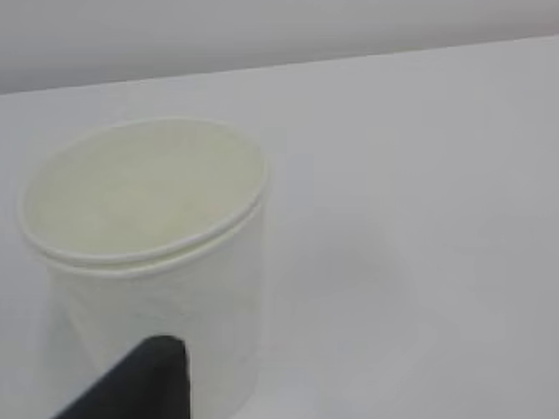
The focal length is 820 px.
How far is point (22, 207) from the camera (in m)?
0.233
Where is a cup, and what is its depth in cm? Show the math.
Location: (142, 216)
Edges: (48, 269), (263, 278)
Span in pixels = sqrt((263 - 48)^2 + (278 - 269)^2) = 215 px
Physical span ≈ 6.4 cm
Depth = focal length * physical span / span in pixels = 820 * 6.4 / 215 = 24.4 cm
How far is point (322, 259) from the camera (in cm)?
34.3
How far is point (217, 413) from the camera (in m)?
0.271
